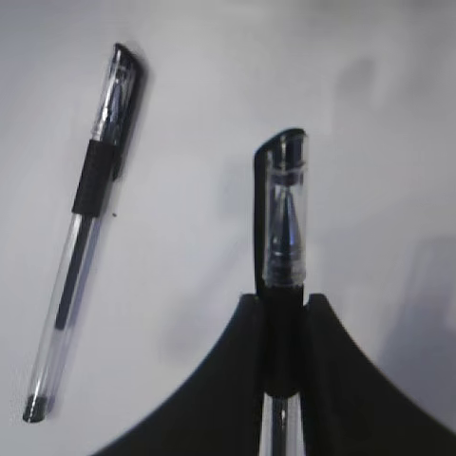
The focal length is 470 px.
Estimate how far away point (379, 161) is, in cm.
18.6
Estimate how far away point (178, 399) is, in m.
0.07
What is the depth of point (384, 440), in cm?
6.2
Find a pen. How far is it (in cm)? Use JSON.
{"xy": [110, 125], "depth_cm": 18.8}
